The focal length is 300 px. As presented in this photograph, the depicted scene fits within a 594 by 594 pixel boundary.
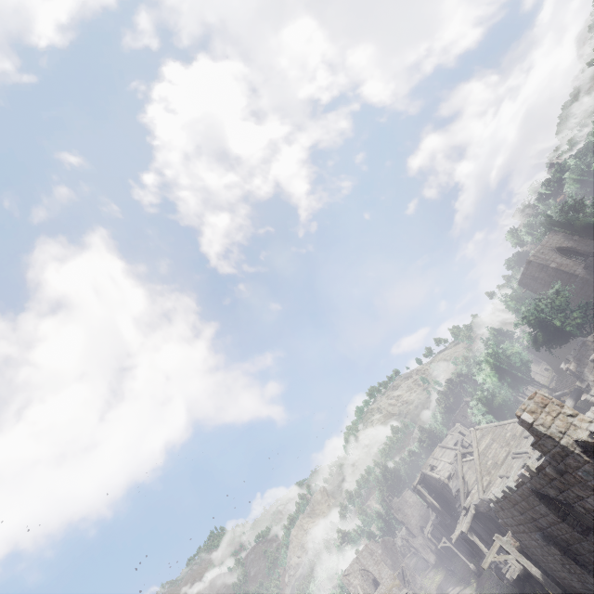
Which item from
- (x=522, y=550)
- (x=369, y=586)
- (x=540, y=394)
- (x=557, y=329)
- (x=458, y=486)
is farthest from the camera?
(x=369, y=586)

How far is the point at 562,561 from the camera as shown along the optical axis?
13836 mm

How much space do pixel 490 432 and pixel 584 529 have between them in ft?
50.7

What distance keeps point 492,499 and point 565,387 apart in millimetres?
25591

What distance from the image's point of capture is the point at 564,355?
36.8 metres

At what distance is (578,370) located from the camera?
23219mm

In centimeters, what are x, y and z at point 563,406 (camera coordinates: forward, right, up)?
(949, 853, -352)

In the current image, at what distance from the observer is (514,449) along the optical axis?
80.3ft

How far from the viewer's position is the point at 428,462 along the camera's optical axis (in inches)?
1740

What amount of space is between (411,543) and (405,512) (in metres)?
5.20

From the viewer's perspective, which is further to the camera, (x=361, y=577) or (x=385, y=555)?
(x=385, y=555)

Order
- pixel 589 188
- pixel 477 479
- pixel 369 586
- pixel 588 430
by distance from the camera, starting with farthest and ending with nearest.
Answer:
1. pixel 589 188
2. pixel 369 586
3. pixel 477 479
4. pixel 588 430

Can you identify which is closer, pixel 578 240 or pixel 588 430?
pixel 588 430

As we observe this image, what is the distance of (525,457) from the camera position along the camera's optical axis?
2242 centimetres

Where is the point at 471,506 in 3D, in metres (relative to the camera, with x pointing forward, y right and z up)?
(26.61, 15.59, -18.75)

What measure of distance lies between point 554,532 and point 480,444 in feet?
43.7

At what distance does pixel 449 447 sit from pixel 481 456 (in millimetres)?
20060

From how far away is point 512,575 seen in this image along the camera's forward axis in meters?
19.8

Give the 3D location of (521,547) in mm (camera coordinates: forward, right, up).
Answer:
(17266, 13030, -14541)

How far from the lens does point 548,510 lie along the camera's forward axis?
12.5m

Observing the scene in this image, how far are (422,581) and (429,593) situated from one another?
31.2 feet

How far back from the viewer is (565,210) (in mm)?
36094
